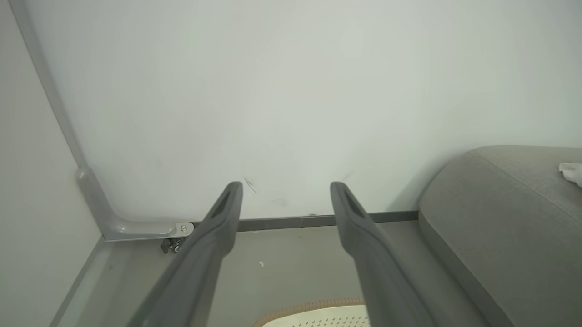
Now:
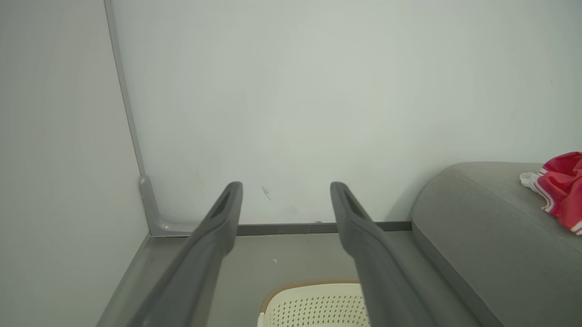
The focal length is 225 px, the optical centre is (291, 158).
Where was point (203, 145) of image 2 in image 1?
[161, 125]
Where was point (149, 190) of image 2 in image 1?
[94, 185]
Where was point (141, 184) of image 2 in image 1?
[80, 178]
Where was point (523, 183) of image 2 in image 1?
[566, 176]
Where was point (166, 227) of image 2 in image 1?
[123, 228]
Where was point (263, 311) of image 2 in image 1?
out of view
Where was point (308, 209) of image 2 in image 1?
[299, 201]
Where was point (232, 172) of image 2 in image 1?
[203, 160]
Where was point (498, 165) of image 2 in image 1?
[529, 151]
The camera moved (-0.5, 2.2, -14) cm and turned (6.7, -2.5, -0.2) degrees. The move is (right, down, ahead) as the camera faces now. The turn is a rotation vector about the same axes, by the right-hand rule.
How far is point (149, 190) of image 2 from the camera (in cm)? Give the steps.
Same point in image 1: (94, 185)
Lens distortion: too large to triangulate
Estimated depth ≈ 59.8 cm
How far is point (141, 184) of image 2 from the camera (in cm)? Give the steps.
Same point in image 1: (80, 178)
Lens distortion: too large to triangulate
Estimated depth ≈ 57.4 cm
